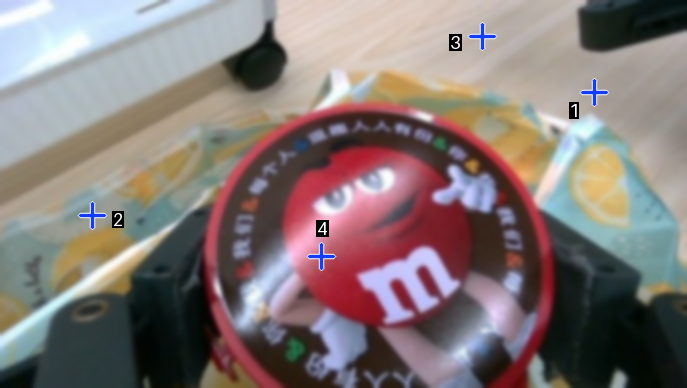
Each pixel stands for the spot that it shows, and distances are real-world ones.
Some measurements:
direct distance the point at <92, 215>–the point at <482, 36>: 28.6 centimeters.
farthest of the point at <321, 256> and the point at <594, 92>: The point at <594, 92>.
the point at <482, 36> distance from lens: 29.9 centimeters.
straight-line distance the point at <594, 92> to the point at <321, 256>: 27.8 centimeters.
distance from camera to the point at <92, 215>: 17.4 centimeters.
